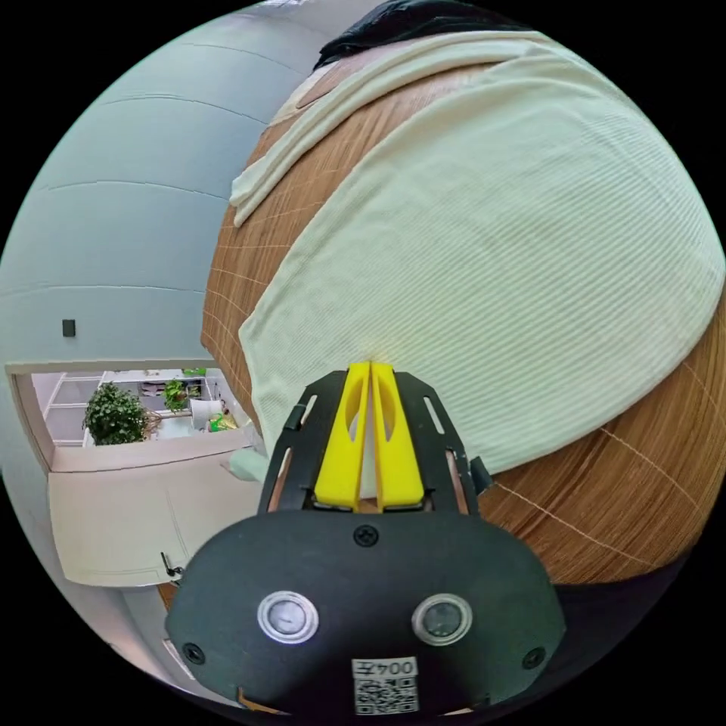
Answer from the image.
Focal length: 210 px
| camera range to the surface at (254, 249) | 41.1 centimeters |
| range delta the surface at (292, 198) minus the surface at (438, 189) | 18.0 centimeters |
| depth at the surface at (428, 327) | 17.6 centimeters |
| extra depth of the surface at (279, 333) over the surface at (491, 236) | 17.5 centimeters |
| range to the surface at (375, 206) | 19.5 centimeters |
